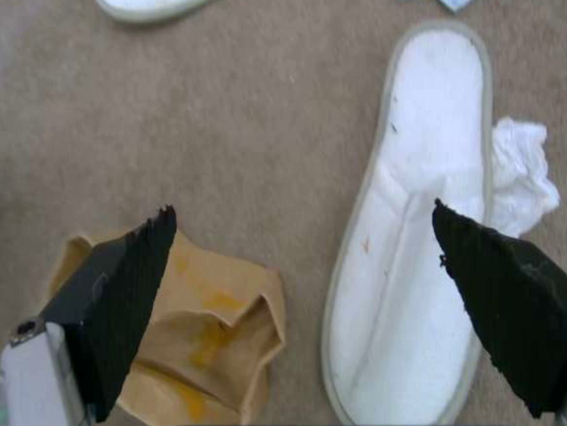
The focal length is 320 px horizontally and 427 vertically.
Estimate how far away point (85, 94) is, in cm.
37.0
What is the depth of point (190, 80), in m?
0.352
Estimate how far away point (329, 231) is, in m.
0.280
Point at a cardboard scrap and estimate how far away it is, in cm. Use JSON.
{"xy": [195, 338], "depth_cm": 25.7}
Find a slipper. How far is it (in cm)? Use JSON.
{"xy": [410, 246], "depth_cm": 22.7}
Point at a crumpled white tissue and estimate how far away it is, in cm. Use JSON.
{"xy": [522, 175], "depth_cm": 24.4}
